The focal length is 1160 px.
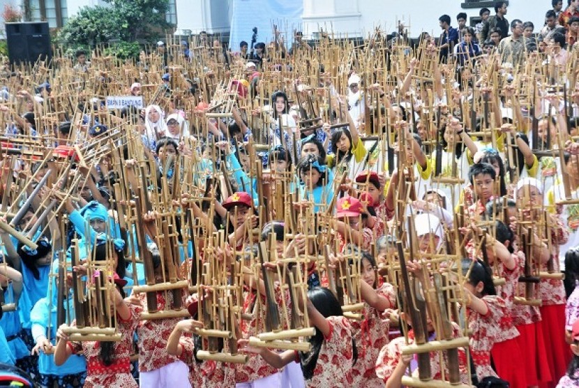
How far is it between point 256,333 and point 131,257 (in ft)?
3.70

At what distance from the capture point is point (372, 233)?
5.73 meters

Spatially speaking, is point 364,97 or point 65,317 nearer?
point 65,317

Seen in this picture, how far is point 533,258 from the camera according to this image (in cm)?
543

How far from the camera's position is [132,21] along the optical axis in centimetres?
2022

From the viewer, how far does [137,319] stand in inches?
191

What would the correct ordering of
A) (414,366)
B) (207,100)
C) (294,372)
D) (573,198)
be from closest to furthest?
(414,366)
(294,372)
(573,198)
(207,100)

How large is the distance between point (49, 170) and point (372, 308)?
215cm

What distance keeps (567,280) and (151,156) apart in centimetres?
229

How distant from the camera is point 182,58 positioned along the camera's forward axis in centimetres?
1355

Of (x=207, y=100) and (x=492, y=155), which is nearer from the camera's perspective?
(x=492, y=155)

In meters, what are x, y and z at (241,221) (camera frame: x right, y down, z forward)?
(-0.24, 0.14, 5.91)

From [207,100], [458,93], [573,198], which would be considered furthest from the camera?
[207,100]

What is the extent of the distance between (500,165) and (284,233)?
72.4 inches

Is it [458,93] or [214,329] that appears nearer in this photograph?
[214,329]

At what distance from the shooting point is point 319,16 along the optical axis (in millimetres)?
18500

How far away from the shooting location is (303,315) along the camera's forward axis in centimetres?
415

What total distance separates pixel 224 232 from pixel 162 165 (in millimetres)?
2419

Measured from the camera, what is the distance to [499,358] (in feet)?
16.9

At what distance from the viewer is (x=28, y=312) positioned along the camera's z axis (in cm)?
592

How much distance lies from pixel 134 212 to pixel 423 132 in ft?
9.56

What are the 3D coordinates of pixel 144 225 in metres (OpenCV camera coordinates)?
(-0.64, 0.14, 5.10)

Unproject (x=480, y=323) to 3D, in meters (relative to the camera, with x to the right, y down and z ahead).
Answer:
(0.78, 0.53, 4.72)
